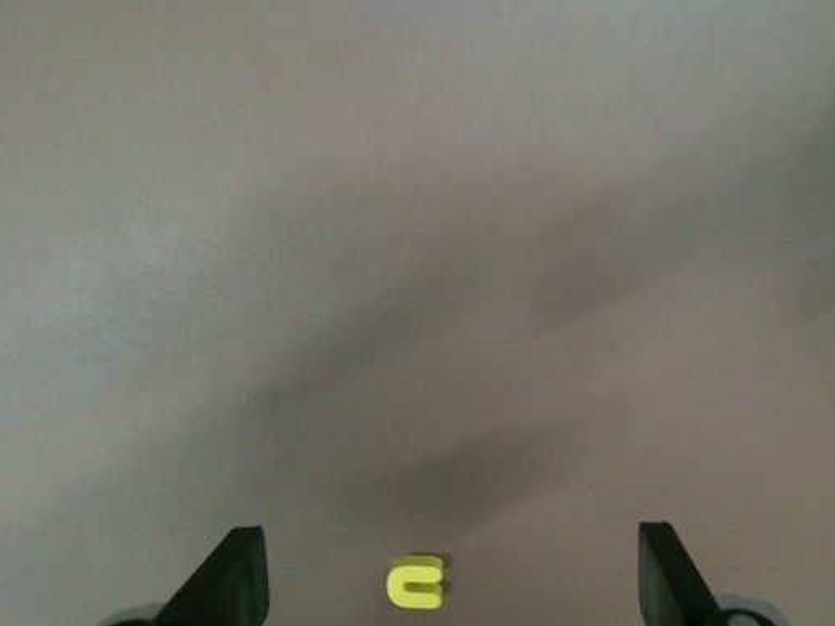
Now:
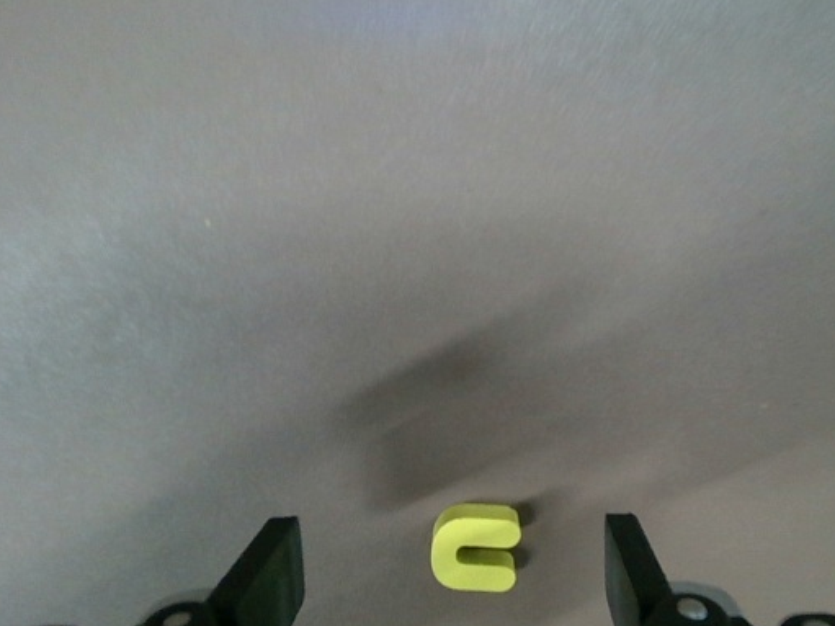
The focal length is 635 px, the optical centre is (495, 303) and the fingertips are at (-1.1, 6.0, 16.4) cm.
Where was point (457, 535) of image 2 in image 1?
[404, 575]
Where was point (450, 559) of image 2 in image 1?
[398, 588]
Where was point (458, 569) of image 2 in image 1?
[403, 594]
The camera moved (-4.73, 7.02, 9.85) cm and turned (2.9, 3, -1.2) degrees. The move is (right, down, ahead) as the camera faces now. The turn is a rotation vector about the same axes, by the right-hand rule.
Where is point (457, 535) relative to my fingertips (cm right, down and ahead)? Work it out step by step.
Same point in image 1: (404, 575)
Lens distortion: small
With the camera's turn undone = (404, 575) rotated by (-2.9, -3, 1.2) degrees = (361, 614)
Disparity in x = 361 − 457 = -96 px
Pixels from centre = 361 − 495 = -134 px
Depth = (focal length × move right − pixels from centre × move ahead) / disparity = (635 × (-4.73) − (-134) × 9.85) / (-96) = (-3003.55 − (-1319.9)) / (-96) = -1683.65 / (-96) = 17.5 cm
Right of the camera = (x − centre x) × depth / focal length = (457 − 495) × 17.5 / 635 = -1.0 cm
Down from the camera = (y − centre y) × depth / focal length = (535 − 303) × 17.5 / 635 = 6.4 cm
From the fingertips = (right, down, depth) − fingertips = (-1.0, 6.4, 17.5) − (-1.1, 6.0, 16.4) = (0.1, 0.4, 1.1) cm
Between the fingers? maybe
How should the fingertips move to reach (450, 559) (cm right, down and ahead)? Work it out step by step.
Same point in image 1: (398, 588)
Lens distortion: small
With the camera's turn undone = (398, 588) rotated by (-2.9, -3, 1.2) degrees = (354, 628)
Disparity in x = 354 − 450 = -96 px
Pixels from centre = 354 − 495 = -141 px
Depth = (focal length × move right − pixels from centre × move ahead) / disparity = (635 × (-4.73) − (-141) × 9.85) / (-96) = (-3003.55 − (-1388.85)) / (-96) = -1614.7 / (-96) = 16.8 cm
Right of the camera = (x − centre x) × depth / focal length = (450 − 495) × 16.8 / 635 = -1.2 cm
Down from the camera = (y − centre y) × depth / focal length = (559 − 303) × 16.8 / 635 = 6.8 cm
From the fingertips = (right, down, depth) − fingertips = (-1.2, 6.8, 16.8) − (-1.1, 6.0, 16.4) = (-0.1, 0.8, 0.4) cm
Between the fingers? yes
